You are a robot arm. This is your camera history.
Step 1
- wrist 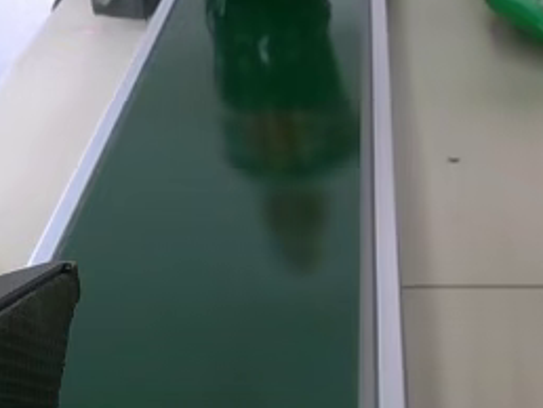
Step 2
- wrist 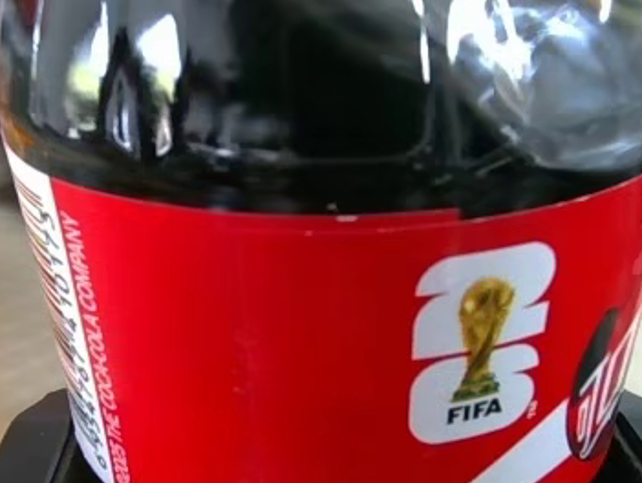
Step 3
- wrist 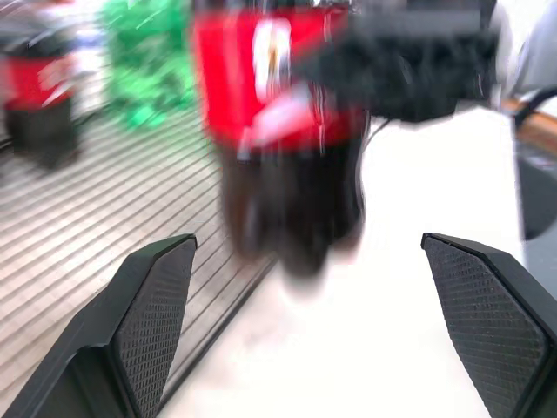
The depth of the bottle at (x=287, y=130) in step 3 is one hundred three millimetres.
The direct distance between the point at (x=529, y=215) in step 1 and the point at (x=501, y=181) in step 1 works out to twenty-five millimetres.
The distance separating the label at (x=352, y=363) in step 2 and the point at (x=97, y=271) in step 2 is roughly twenty millimetres.
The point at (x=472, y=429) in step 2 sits fifty-six millimetres from the camera.
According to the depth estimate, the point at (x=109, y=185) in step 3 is two hundred ninety-eight millimetres from the camera.
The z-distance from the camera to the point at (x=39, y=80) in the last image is two hundred thirty-seven millimetres.
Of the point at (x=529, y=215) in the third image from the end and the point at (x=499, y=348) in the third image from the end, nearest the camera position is the point at (x=499, y=348) in the third image from the end.
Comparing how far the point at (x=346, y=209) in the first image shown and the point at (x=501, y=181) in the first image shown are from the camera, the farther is the point at (x=501, y=181) in the first image shown.
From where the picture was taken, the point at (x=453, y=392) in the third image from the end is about two hundred fifty-nine millimetres away.
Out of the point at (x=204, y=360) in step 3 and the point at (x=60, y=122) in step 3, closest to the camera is the point at (x=204, y=360) in step 3.
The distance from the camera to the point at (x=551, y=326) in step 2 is fifty-six millimetres.
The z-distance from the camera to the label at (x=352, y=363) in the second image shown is fifty-two millimetres.
